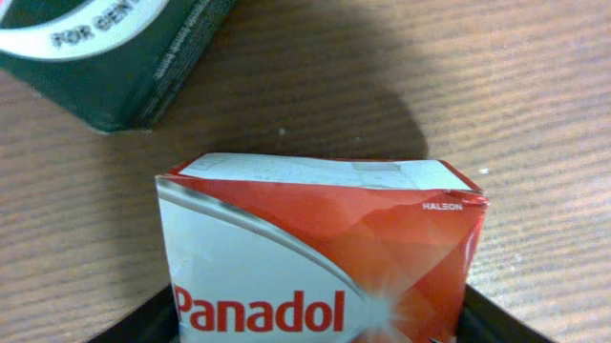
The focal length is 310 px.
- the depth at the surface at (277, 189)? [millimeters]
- I'd say 63 mm.
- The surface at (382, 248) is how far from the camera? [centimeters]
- Roughly 6.3 cm from the viewpoint.
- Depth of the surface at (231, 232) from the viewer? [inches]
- Roughly 2.4 in.
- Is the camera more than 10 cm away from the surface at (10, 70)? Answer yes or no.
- No
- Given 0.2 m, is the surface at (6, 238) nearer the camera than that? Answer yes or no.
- Yes
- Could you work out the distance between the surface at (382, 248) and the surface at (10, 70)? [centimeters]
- roughly 8.3 cm
